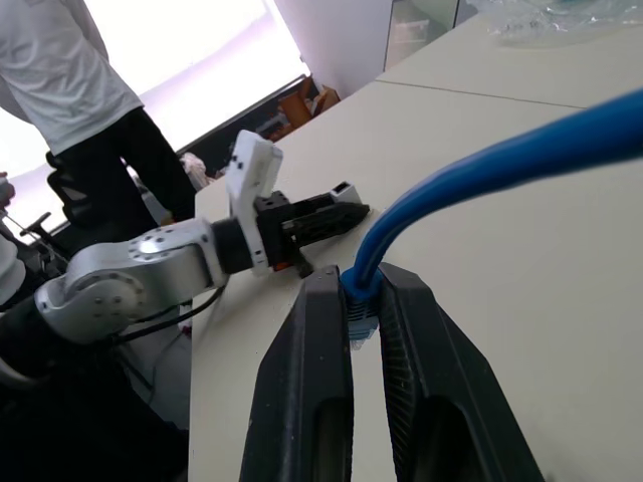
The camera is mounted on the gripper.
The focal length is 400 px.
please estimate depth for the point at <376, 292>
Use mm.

87 mm

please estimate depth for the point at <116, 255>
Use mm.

303 mm

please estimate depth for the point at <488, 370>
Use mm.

65 mm

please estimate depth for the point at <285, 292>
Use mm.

332 mm

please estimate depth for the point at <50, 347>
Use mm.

304 mm

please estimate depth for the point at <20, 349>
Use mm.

299 mm

